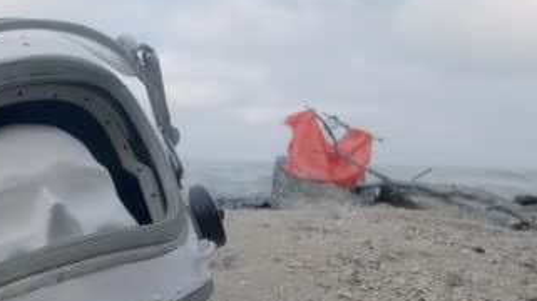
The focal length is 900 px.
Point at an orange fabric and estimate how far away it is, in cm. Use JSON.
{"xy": [325, 153], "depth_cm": 318.4}
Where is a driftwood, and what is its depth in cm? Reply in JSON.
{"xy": [434, 191], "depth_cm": 295.2}
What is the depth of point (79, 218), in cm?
93.4
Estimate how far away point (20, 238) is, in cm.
92.4
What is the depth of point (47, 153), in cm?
95.4
